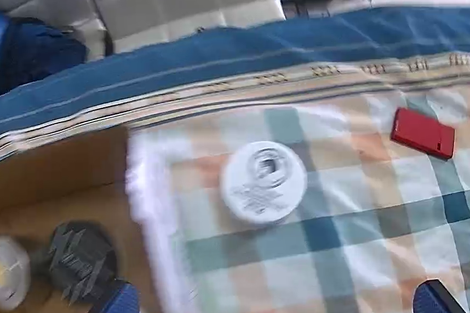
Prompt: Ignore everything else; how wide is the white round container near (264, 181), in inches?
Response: Looks like 2.7in.

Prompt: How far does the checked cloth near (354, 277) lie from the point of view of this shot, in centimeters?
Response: The depth is 28.8cm.

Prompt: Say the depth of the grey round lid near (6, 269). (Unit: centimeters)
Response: It's about 21.9cm away.

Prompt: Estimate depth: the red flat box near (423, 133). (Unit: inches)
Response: It's roughly 12.2in from the lens.

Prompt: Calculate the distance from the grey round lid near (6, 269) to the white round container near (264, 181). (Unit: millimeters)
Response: I get 246mm.

